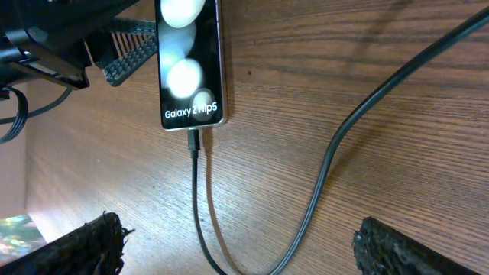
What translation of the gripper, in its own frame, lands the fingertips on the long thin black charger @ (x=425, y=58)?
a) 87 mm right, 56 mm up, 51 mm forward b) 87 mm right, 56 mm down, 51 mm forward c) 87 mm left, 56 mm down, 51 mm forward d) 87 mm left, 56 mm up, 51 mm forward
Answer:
a) 87 mm right, 56 mm up, 51 mm forward
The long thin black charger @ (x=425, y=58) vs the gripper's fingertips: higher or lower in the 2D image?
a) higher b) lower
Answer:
a) higher
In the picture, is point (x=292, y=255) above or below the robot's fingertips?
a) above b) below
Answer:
b) below
